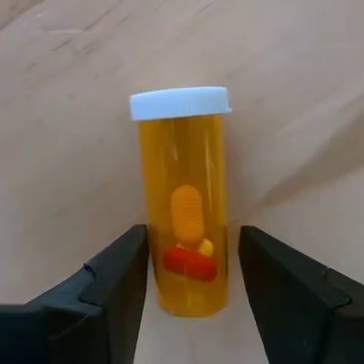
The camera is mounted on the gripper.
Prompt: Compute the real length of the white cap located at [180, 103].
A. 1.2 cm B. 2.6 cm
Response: B.

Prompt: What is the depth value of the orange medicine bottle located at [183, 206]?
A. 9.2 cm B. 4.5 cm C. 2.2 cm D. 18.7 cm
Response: A.

